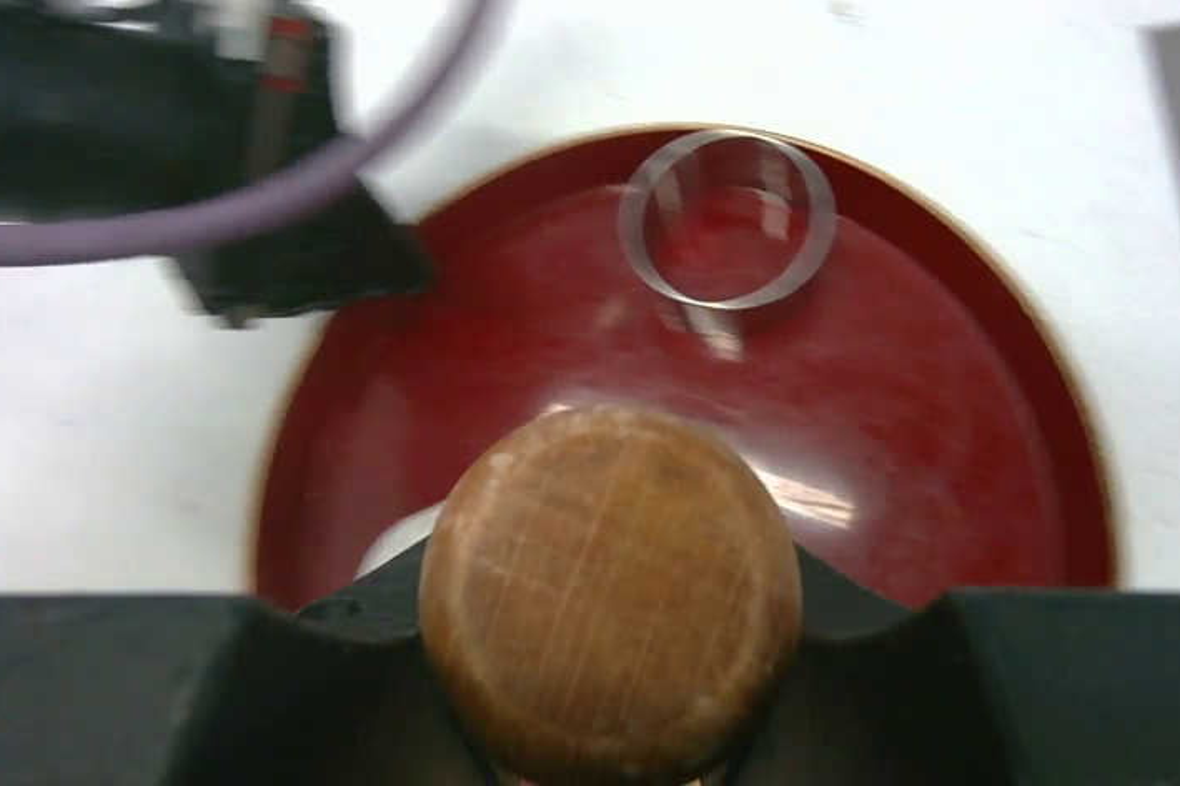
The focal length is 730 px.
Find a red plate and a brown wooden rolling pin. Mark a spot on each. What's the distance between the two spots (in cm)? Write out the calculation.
Red plate: pixel (894, 402), depth ≈ 26.2 cm
Brown wooden rolling pin: pixel (609, 568), depth ≈ 7.1 cm
Offset in the image plane ≈ 9.9 cm
Depth offset = 26.2 - 7.1 = 19.1 cm
Straight-line distance = sqrt(offset in the image plane^2 + depth offset^2) = sqrt(9.9^2 + 19.1^2) = 21.5 cm
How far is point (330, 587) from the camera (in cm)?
28.9
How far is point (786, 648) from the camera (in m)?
0.066
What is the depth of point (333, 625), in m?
0.067
